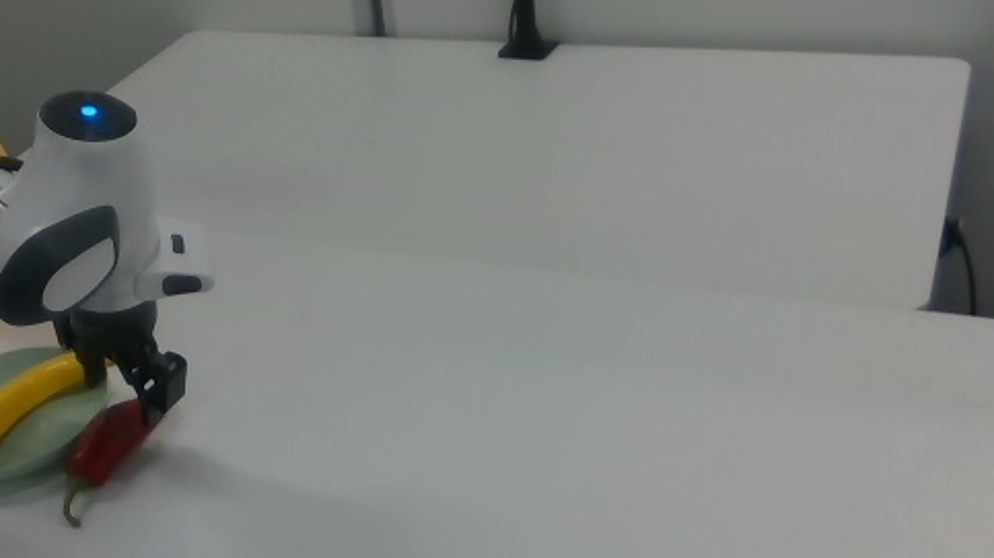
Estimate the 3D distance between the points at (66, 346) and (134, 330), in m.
0.127
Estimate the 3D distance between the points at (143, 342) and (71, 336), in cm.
11.5
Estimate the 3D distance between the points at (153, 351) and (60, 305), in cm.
18.5
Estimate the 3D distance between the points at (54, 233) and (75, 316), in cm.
17.6
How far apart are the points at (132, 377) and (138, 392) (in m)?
0.020
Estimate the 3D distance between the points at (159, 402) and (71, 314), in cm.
11.7
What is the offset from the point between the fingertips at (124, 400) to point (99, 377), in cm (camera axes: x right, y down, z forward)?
-2.5, -2.1, 0.7
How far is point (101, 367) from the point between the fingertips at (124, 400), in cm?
3.8
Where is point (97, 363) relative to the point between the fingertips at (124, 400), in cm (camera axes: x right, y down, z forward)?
-2.4, -3.5, -0.9
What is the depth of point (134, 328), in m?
1.057
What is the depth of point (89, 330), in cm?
105.1
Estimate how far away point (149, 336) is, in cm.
108.2
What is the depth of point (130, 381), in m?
1.108
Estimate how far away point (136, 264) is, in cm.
99.5
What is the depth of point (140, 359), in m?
1.085
